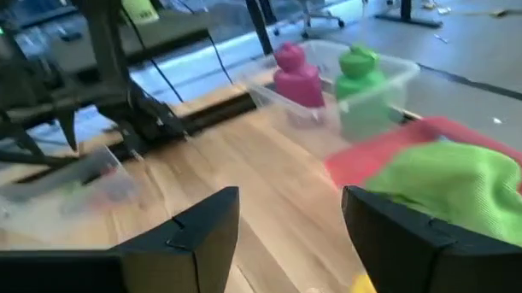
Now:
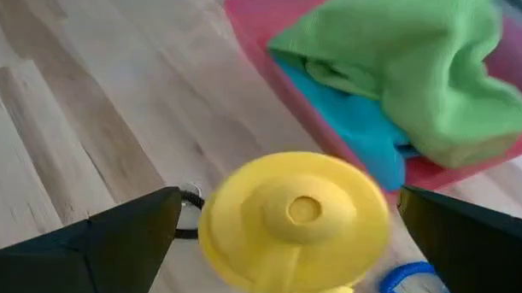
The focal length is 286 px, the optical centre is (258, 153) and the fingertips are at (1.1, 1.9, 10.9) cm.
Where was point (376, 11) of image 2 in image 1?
[426, 165]
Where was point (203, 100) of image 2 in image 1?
[317, 225]
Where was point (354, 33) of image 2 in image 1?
[415, 178]
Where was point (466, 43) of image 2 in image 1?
[497, 178]
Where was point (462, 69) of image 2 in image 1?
[503, 196]
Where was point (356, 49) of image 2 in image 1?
[420, 187]
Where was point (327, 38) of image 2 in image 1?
[399, 182]
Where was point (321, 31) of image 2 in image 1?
[395, 179]
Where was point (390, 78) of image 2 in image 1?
[451, 203]
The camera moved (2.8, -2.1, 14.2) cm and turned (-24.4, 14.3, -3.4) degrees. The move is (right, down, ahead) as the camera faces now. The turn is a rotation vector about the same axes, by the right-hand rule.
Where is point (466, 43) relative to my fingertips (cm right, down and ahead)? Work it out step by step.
In image 1: (497, 178)
Lens distortion: small
Corrected for the turn = (497, 178) rotated by (24.4, -14.3, 3.4) degrees = (403, 69)
Parallax in x = 403 - 466 = -63 px
Pixels from centre = 403 - 258 = 145 px
Depth = (focal length * move right - pixels from centre * move ahead) / parallax = (286 * 2.8 - 145 * 14.2) / (-63) = (800.8 - 2059) / (-63) = -1258.2 / (-63) = 20.0 cm
Right of the camera: about 14.8 cm
Down from the camera: about -7.8 cm
From the fingertips = (right, down, depth) - fingertips = (14.8, -7.8, 20.0) - (1.1, 1.9, 10.9) = (13.7, -9.7, 9.1) cm
Is that point where the fingertips would close? no
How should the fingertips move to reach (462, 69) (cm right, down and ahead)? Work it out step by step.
In image 1: (503, 196)
Lens distortion: small
Corrected for the turn = (503, 196) rotated by (24.4, -14.3, 3.4) degrees = (403, 85)
Parallax in x = 403 - 462 = -59 px
Pixels from centre = 403 - 258 = 145 px
Depth = (focal length * move right - pixels from centre * move ahead) / parallax = (286 * 2.8 - 145 * 14.2) / (-59) = (800.8 - 2059) / (-59) = -1258.2 / (-59) = 21.3 cm
Right of the camera: about 15.4 cm
Down from the camera: about -6.3 cm
From the fingertips = (right, down, depth) - fingertips = (15.4, -6.3, 21.3) - (1.1, 1.9, 10.9) = (14.3, -8.2, 10.4) cm
Is that point where the fingertips would close? no
